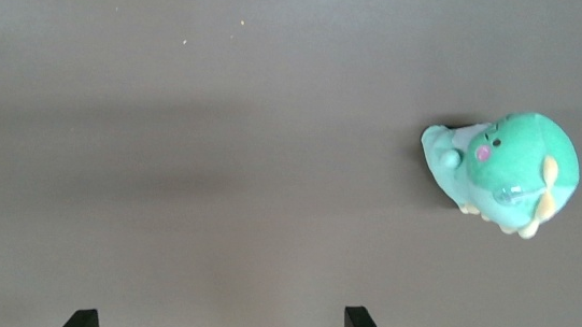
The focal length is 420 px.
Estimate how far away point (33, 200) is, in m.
0.64
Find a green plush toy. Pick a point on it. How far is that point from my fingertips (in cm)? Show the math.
Where the fingertips would meet: at (222, 315), depth: about 16.4 cm
Green plush toy: at (509, 170), depth: about 42.4 cm
Forward = object depth - fingertip depth = 42.4 - 16.4 = 26.0 cm
Right of the fingertips: about 27.7 cm
Down from the fingertips: about -5.3 cm
Total distance = sqrt(forward^2 + right^2 + down^2) = sqrt(26.0^2 + 27.7^2 + (-5.3)^2) = 38.4 cm
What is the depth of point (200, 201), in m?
0.63
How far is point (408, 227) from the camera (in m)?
0.62
